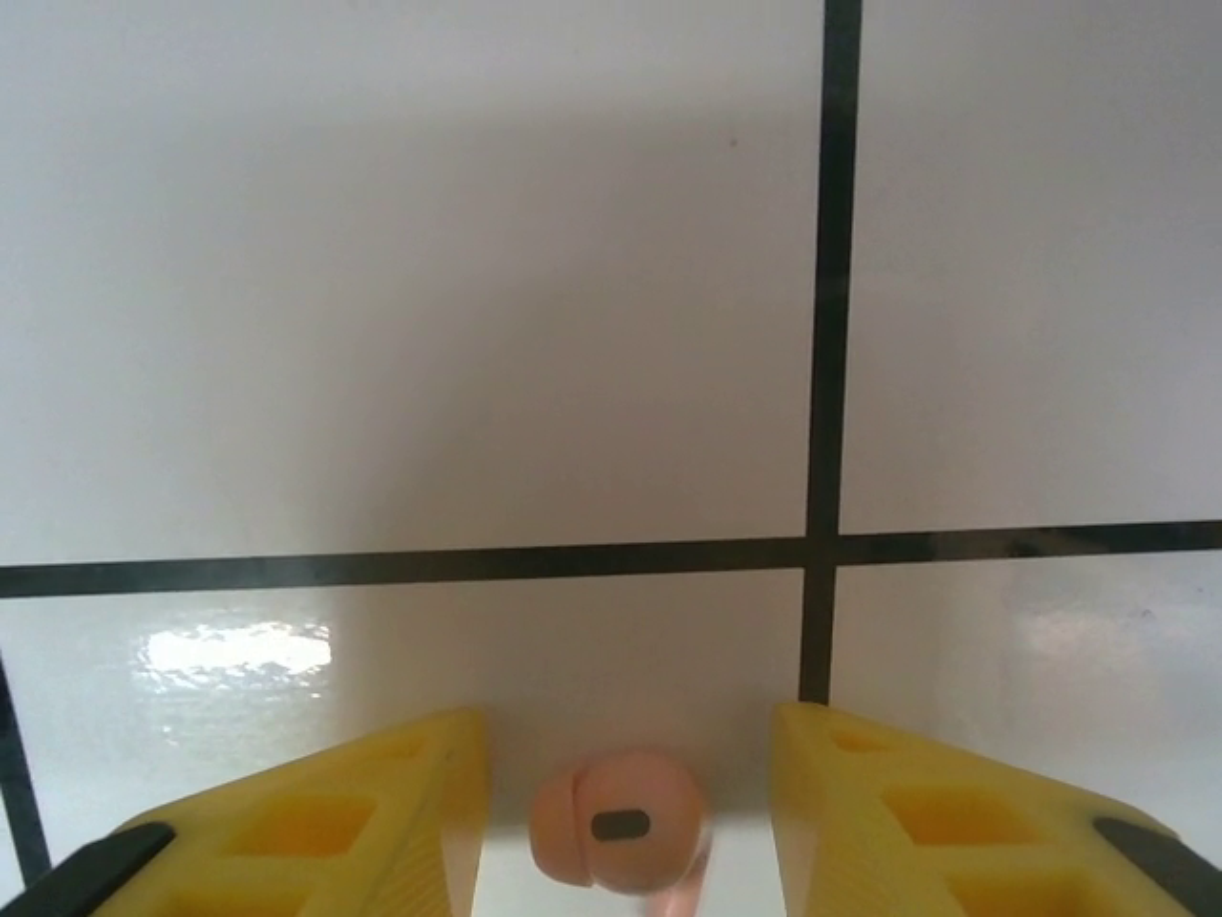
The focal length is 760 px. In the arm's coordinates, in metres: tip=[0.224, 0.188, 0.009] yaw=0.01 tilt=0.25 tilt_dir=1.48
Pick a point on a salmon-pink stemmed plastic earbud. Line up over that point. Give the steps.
Salmon-pink stemmed plastic earbud: pixel (617, 820)
Going straight down, the gripper lands at: (626, 737)
Gap right in the picture ≈ -0.001 m
Gap up in the picture ≈ -0.009 m
Picture right, in the arm's axes = (cos(yaw), sin(yaw)) = (cos(0.01), sin(0.01)) = (1.000, 0.010)
Picture up, in the arm's axes = (-sin(yaw), cos(yaw)) = (-0.010, 1.000)
Move = gap right × picture right + gap up × picture up = -0.001 × (1.000, 0.010) + (-0.009) × (-0.010, 1.000) = (-0.001, -0.009) m
Goal = tip + move = (0.224, 0.188) + (-0.001, -0.009) = (0.223, 0.179) m
Length of the move = √((-0.001)² + (-0.009)²) = 0.009 m
Lined up already (within 0.02 m)? 0.009 < 0.02, so yes
